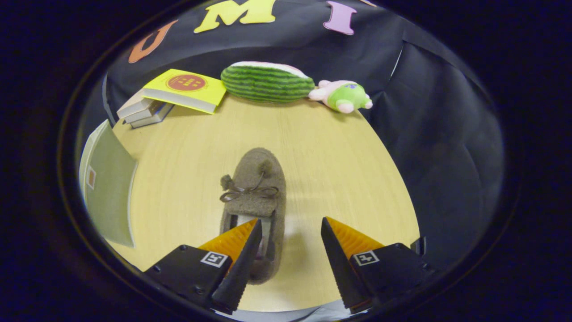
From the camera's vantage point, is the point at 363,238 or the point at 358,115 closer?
the point at 363,238

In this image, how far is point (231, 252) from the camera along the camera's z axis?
79 millimetres

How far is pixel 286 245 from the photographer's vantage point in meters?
0.188

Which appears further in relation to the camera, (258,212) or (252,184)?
(252,184)

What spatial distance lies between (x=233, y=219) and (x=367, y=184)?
27.9 cm

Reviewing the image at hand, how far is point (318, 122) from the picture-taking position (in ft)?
1.272

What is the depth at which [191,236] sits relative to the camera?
0.159 metres

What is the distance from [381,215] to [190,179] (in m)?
0.400

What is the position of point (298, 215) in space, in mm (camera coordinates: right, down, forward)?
(14, 101, 224)

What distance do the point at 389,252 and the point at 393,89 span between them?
0.939 meters

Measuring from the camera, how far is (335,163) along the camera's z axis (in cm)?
30.8

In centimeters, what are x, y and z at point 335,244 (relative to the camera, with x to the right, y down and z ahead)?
(3.6, 7.4, 9.2)

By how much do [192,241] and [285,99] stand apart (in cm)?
44.2

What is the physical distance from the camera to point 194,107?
306mm

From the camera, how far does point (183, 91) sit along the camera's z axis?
0.856 feet

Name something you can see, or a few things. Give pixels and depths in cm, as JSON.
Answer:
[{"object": "yellow-covered book", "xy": [185, 89], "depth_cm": 26.7}]

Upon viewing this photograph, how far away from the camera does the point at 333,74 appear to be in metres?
0.565

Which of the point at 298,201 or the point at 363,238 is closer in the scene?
the point at 363,238
